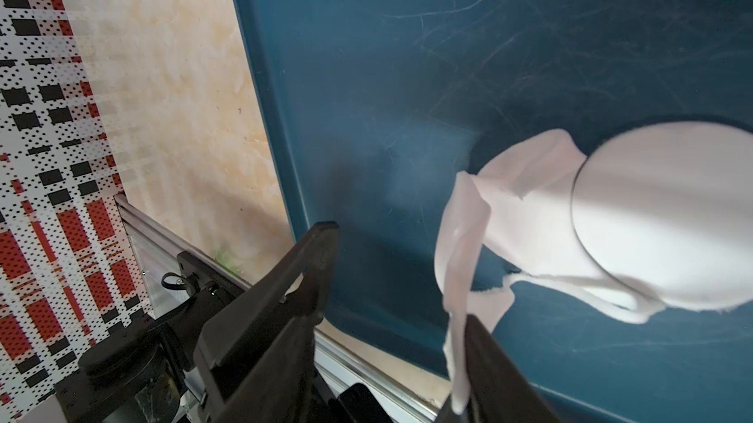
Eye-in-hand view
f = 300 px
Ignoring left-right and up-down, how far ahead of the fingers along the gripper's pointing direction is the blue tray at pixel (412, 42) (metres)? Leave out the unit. 0.09
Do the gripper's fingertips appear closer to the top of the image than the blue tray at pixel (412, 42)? no
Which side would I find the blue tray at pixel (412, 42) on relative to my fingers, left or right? right
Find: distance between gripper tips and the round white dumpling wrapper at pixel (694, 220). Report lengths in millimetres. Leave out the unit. 115
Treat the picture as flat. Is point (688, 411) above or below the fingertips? below
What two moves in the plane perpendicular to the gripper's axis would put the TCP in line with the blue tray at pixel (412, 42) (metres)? 0.01 right, 0.07 up
